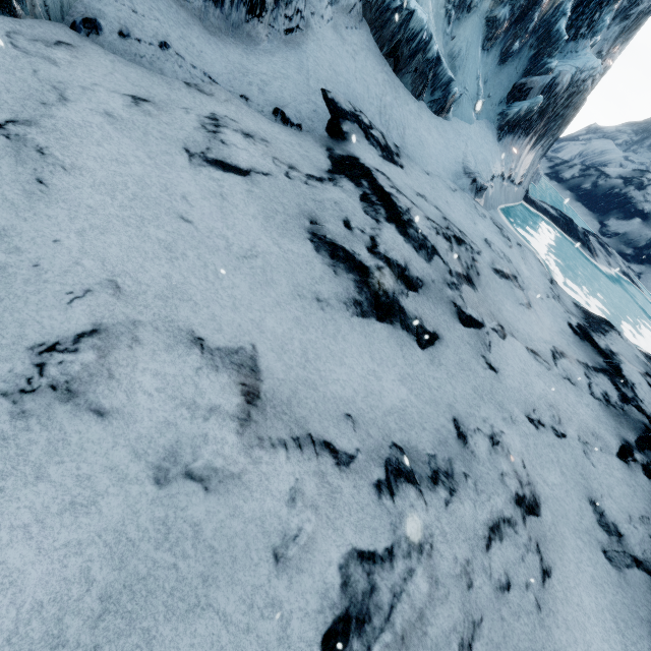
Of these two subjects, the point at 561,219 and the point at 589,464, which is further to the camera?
the point at 561,219

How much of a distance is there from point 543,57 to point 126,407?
19600 millimetres

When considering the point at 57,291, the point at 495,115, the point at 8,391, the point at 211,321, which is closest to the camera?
the point at 8,391

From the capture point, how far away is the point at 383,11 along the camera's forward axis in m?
9.63

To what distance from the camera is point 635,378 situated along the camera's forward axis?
8.86 meters

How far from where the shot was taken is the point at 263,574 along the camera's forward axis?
2420 mm

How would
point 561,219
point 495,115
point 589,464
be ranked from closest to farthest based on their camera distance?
point 589,464, point 495,115, point 561,219

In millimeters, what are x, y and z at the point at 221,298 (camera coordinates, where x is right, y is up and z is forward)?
(-1202, 311, 3752)

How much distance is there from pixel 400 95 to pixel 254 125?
6.61 metres

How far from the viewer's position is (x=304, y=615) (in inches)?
93.7

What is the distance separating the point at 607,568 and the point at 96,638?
20.9 feet

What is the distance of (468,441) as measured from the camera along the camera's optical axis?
452 centimetres

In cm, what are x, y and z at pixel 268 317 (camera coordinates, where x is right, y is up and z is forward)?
(-70, 9, 398)

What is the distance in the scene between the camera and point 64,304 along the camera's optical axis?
9.13ft

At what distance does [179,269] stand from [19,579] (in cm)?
276

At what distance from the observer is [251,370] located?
11.1 feet

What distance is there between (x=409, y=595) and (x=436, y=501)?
1008 mm

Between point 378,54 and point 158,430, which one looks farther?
point 378,54

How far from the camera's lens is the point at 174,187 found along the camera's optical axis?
168 inches

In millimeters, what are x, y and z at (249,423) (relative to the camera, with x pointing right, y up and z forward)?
(-704, -912, 3023)

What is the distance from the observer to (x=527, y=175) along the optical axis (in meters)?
18.5

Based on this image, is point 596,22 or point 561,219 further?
point 561,219

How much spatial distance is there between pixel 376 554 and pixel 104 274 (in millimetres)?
3627
